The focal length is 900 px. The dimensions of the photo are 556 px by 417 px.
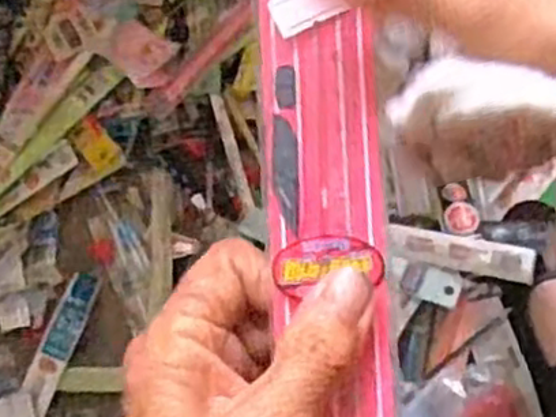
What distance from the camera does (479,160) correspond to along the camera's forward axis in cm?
26.1

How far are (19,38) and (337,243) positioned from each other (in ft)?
2.067

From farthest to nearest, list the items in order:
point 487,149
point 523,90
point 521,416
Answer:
point 521,416 > point 487,149 > point 523,90

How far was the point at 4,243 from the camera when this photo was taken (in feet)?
2.499

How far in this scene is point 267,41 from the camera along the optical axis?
26.7cm

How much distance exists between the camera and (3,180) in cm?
75.5

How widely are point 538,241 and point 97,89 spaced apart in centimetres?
38.9

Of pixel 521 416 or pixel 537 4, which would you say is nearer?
pixel 537 4

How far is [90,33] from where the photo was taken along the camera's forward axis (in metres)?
0.780

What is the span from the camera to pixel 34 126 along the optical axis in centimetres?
75.5

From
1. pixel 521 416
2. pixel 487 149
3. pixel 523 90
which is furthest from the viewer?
pixel 521 416

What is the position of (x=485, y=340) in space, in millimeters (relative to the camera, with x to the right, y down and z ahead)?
(162, 102, 697)

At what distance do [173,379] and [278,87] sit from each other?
0.089 metres

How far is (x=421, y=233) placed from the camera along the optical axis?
691mm

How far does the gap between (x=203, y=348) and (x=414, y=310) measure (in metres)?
0.447

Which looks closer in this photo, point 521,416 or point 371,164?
point 371,164

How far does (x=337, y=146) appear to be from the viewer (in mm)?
267

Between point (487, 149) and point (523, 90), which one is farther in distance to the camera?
point (487, 149)

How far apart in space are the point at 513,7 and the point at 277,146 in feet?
0.266

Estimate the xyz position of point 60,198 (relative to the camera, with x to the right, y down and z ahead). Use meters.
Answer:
(-0.181, -0.009, 0.760)

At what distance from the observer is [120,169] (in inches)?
30.10

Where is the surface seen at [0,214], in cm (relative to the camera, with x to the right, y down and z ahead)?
(-22.9, 0.5, 75.9)

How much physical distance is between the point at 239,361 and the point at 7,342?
0.522 m
